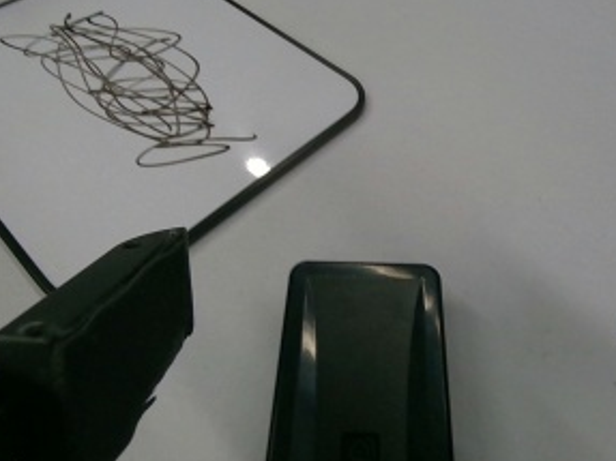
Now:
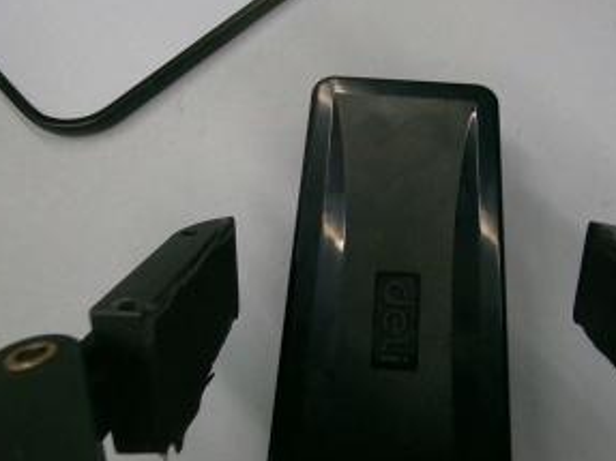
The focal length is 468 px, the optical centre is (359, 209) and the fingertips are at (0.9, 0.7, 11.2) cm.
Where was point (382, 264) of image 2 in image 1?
[347, 425]
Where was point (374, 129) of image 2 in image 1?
[339, 305]
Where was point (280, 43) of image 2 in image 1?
[264, 223]
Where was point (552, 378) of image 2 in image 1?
out of view
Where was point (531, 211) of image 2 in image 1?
[479, 363]
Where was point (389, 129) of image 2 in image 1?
[351, 304]
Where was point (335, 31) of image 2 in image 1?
[310, 211]
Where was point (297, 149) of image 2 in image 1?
[278, 315]
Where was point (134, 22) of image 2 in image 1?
[143, 209]
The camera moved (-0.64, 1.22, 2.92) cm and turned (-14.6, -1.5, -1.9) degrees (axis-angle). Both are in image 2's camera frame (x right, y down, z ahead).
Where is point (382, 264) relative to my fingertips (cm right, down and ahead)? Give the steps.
In image 1: (347, 425)
Lens distortion: small
Corrected for the turn = (347, 425) rotated by (14.6, 1.5, 1.9) degrees = (355, 293)
Shift in y = 293 - 264 = 29 px
Pixels from centre = 293 - 209 = 84 px
Depth = (focal length × move down - pixels from centre × move ahead) / shift = (468 × 1.22 - 84 × 2.92) / 29 = (570.96 - 245.28) / 29 = 325.68 / 29 = 11.2 cm
Right of the camera = (x - centre x) × depth / focal length = (382 - 359) × 11.2 / 468 = 0.6 cm
Down from the camera = (y - centre y) × depth / focal length = (264 - 209) × 11.2 / 468 = 1.3 cm
Offset = (right, down, depth) - fingertips = (0.6, 1.3, 11.2) - (0.9, 0.7, 11.2) = (-0.3, 0.6, 0.0) cm
Between the fingers? yes
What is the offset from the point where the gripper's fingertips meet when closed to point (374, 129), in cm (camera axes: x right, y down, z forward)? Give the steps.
In image 1: (339, 305)
Lens distortion: small
Corrected for the turn = (339, 305) rotated by (14.6, 1.5, 1.9) degrees = (350, 184)
Shift in y = 184 - 129 = 55 px
Pixels from centre = 184 - 209 = -25 px
Depth = (focal length × move down - pixels from centre × move ahead) / shift = (468 × 1.22 - (-25) × 2.92) / 55 = (570.96 - (-73)) / 55 = 643.96 / 55 = 11.7 cm
Right of the camera = (x - centre x) × depth / focal length = (374 - 359) × 11.7 / 468 = 0.4 cm
Down from the camera = (y - centre y) × depth / focal length = (129 - 209) × 11.7 / 468 = -2.0 cm
Offset = (right, down, depth) - fingertips = (0.4, -2.0, 11.7) - (0.9, 0.7, 11.2) = (-0.5, -2.7, 0.5) cm
Between the fingers? no
